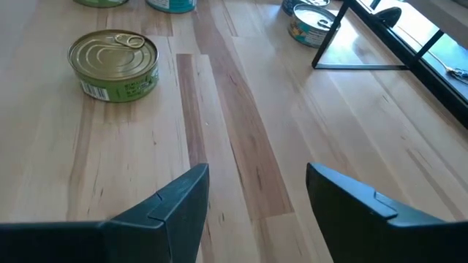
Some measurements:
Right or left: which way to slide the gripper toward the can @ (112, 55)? left
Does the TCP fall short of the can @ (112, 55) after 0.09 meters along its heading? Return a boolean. True
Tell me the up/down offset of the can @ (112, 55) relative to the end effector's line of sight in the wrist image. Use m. 0.044 up
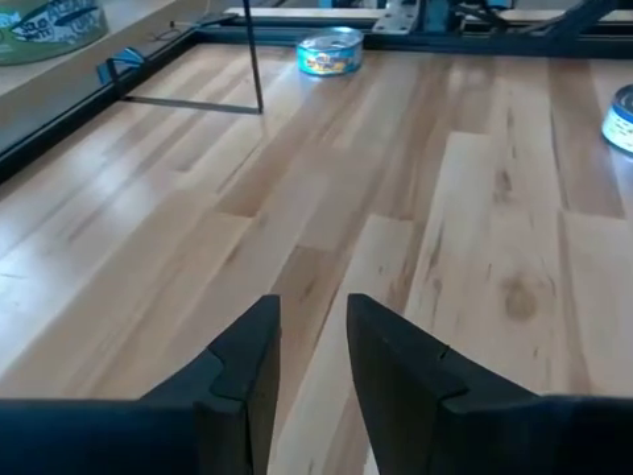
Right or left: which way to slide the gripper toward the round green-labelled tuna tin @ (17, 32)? left
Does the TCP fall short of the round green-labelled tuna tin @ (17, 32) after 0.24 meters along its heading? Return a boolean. False
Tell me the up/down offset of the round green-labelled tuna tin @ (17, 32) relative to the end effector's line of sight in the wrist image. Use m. 0.084 up
